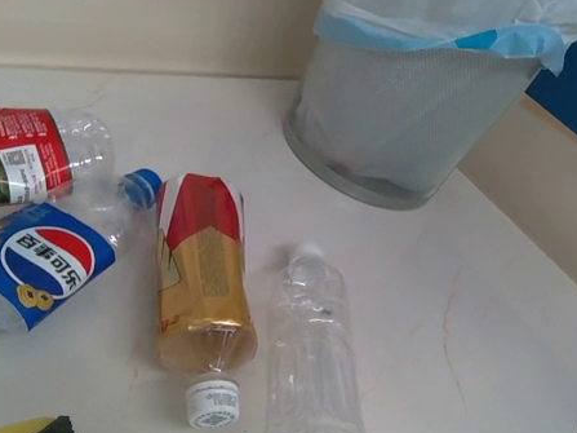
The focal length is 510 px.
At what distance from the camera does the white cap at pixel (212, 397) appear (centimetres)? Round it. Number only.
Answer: 29
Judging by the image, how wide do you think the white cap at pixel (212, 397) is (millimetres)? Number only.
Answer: 29
